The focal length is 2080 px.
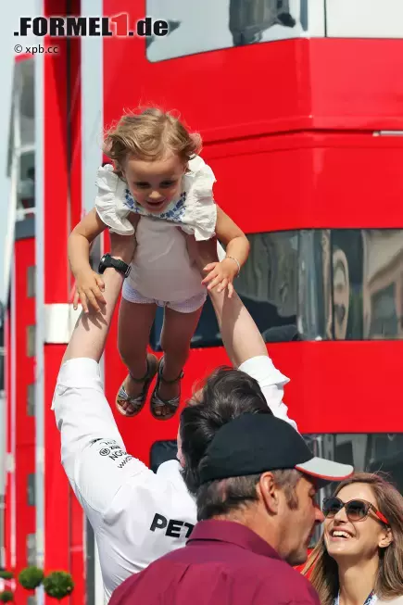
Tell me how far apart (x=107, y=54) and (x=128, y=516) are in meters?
16.9

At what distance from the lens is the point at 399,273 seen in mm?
20057

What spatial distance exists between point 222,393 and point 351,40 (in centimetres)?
1501

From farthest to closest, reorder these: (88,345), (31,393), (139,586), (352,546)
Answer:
(31,393) → (352,546) → (88,345) → (139,586)

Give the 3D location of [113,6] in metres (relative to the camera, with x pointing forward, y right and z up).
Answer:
(22.54, -0.96, 3.22)

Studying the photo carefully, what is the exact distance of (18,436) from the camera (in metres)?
60.3

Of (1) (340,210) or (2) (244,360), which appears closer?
(2) (244,360)

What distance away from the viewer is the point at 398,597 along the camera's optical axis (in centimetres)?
918

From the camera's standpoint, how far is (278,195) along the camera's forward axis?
66.4ft

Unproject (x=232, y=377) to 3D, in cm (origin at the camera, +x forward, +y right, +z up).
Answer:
(573, 8, -21)

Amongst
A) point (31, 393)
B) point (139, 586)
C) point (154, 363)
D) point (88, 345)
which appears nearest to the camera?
point (139, 586)

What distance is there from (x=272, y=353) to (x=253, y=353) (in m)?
12.0

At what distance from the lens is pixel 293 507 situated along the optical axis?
5.33 meters

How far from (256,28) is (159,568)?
52.8 ft

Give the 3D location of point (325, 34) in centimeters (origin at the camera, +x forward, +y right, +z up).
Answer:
(2038, 122, 263)

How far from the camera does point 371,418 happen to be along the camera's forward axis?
19.3 meters

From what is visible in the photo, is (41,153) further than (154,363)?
Yes

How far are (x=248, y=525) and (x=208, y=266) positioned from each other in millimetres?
3148

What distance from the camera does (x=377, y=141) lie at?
19.9 m

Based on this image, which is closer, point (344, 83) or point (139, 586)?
point (139, 586)

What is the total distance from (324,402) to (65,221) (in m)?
14.2

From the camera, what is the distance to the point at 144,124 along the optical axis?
8.39m

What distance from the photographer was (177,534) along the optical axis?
6.07 m
